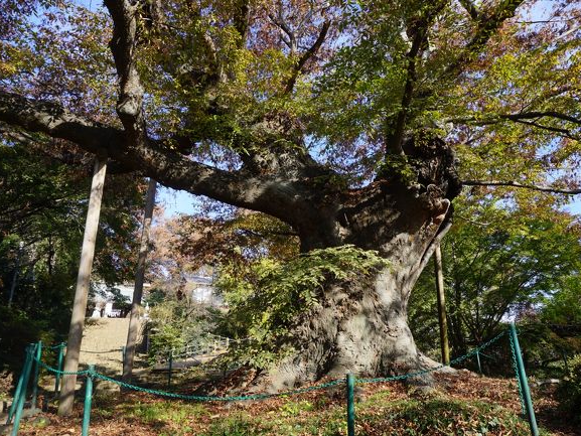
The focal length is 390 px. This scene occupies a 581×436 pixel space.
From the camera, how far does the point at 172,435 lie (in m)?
5.08

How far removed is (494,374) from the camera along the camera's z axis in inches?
513

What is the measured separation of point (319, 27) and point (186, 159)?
19.7 ft

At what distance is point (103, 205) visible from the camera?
13.8 m

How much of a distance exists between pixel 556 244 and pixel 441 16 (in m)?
8.92

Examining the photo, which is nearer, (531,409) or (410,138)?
(531,409)

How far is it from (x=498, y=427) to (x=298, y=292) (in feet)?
9.90

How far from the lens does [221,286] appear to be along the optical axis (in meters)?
14.5

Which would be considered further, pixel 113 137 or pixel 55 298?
pixel 55 298

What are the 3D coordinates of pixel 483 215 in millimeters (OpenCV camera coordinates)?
(5680, -58, 11327)

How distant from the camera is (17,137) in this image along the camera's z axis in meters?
10.6

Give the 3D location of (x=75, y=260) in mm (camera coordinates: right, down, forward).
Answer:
(-8748, 1720, 16004)

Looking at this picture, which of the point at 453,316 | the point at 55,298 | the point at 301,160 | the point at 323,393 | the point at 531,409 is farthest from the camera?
the point at 55,298

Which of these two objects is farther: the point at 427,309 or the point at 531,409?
the point at 427,309

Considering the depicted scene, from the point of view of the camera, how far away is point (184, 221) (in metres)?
13.3

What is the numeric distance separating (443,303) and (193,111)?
8066 millimetres

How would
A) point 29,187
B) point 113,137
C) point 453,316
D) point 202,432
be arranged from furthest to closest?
1. point 453,316
2. point 29,187
3. point 113,137
4. point 202,432

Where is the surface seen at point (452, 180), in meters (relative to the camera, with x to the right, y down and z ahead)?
(3.37, -0.77, 8.04)

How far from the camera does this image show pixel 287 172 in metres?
8.62

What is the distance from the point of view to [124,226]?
47.2ft

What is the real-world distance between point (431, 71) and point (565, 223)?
26.9ft

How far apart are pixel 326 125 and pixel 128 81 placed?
3.89 meters

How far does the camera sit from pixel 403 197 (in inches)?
312
